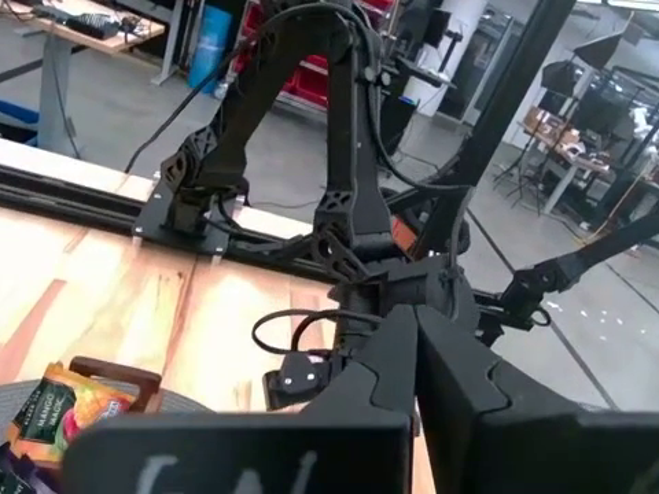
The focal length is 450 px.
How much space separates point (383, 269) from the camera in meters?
0.394

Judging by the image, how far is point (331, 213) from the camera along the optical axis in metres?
0.417

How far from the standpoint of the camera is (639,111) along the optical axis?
410.6 centimetres

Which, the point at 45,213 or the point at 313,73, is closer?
the point at 45,213

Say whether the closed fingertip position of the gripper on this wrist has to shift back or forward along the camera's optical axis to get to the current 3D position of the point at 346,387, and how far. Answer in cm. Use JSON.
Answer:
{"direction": "back", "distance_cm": 4.2}

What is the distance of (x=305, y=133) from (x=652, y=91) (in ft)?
11.221

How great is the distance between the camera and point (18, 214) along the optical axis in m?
0.606

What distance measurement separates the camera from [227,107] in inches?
21.82

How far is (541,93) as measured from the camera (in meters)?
4.531

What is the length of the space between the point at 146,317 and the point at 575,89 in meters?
5.005

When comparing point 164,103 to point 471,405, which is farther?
point 164,103

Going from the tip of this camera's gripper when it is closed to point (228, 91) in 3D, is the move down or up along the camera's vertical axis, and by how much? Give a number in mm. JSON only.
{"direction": "up", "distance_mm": 207}

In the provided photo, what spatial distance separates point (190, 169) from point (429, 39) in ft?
12.265

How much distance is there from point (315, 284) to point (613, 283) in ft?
13.598

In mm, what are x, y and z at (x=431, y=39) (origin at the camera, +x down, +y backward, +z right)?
(-1789, -3750, 882)

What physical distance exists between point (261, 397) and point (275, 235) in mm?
321

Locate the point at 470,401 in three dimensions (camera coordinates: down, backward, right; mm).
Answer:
(22, -60, 20)

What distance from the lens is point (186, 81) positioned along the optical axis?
423.2cm

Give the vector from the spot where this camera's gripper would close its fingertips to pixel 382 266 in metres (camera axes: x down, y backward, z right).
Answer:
(-0.002, -0.291, 0.027)

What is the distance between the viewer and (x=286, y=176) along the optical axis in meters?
3.314

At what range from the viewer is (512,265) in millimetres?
3333

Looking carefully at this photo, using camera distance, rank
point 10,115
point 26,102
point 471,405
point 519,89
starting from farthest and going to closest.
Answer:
point 26,102 > point 10,115 > point 519,89 > point 471,405

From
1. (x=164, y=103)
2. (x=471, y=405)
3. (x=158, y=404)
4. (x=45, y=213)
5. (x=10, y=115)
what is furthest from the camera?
(x=164, y=103)

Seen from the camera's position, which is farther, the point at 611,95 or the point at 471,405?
the point at 611,95

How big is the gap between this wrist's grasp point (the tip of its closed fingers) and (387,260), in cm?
31.3

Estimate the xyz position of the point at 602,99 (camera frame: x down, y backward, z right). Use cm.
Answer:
(-150.4, -424.3, 276.6)

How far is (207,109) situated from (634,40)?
4.072 metres
